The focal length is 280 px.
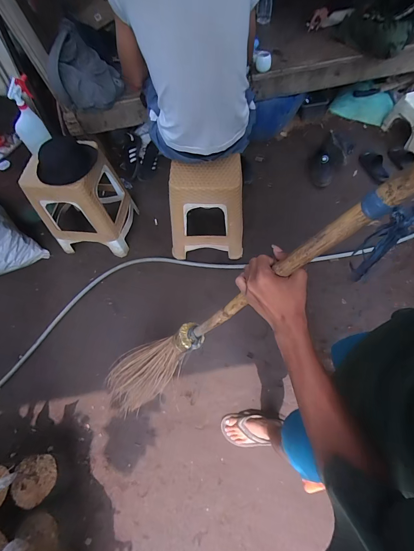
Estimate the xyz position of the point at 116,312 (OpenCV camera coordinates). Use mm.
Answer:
(-447, 179, 1381)

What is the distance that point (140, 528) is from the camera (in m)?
1.009

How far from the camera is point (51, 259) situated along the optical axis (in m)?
1.487

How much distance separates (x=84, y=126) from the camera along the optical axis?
159.3 cm

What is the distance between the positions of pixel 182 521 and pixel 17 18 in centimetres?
214.5

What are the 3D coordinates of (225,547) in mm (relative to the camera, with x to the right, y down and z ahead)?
(63, 943, 973)

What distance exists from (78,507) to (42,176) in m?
1.238

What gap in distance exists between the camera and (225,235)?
1.287 meters

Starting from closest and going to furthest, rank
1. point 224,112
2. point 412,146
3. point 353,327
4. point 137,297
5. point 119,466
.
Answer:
point 224,112
point 119,466
point 353,327
point 137,297
point 412,146

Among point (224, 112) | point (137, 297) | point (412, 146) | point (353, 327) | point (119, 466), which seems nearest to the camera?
point (224, 112)

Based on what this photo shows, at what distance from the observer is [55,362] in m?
1.272

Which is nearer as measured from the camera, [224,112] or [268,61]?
[224,112]

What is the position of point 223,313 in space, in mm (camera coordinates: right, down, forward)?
(30, 69, 508)

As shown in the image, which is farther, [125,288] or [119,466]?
[125,288]

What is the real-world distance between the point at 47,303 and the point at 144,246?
0.557 metres

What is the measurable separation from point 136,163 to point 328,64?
119.7cm

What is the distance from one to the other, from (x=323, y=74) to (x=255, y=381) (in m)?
1.675

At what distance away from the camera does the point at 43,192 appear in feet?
3.729

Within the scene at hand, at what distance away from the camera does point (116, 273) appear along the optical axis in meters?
1.446

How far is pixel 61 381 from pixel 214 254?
90.8 cm

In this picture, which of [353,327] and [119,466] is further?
[353,327]

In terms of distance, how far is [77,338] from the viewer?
1.312 m

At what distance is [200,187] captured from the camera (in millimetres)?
1065
